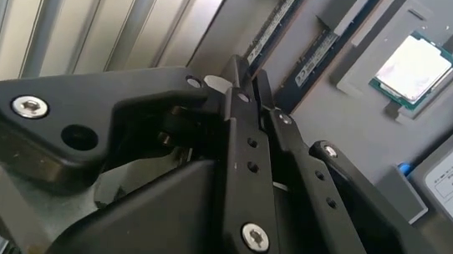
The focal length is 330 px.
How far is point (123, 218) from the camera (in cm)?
6.1
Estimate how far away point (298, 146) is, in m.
0.111
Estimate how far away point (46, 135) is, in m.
0.062
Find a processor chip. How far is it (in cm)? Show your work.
Pixel: (420, 64)
Opposite edges: (392, 98), (436, 46)
Size in pixels = √((436 − 392)² + (98 − 46)²) = 68 px
Actual size ≈ 3.6 cm
Distance = focal length × actual size / size in pixels = 330 × 3.6 / 68 = 17.5 cm
